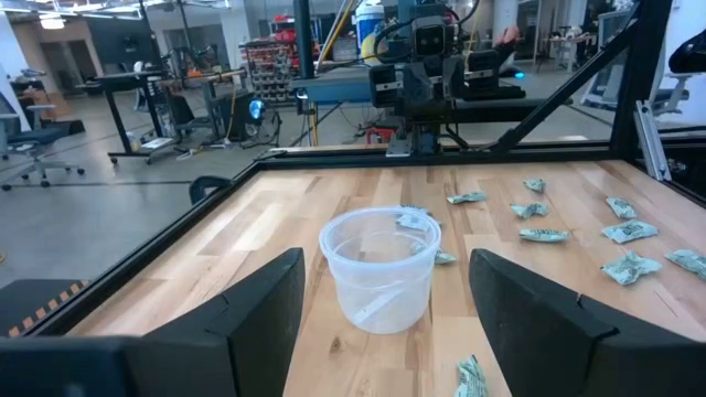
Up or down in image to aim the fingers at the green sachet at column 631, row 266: down
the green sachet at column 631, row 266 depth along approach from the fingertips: 0.17 m
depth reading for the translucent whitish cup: 0.28 m
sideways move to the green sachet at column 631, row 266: 0.22 m right
